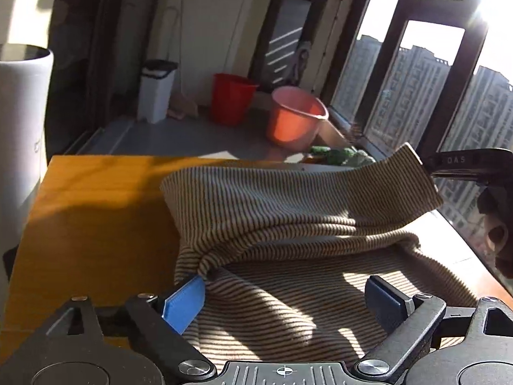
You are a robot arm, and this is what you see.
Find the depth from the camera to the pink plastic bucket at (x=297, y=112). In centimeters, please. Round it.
I'd estimate 188 centimeters.
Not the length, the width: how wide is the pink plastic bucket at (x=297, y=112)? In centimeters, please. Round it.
Just about 34 centimeters.
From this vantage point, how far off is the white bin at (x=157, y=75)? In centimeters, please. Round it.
160 centimeters.
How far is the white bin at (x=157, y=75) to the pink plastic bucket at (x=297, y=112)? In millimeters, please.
Around 912 millimeters.
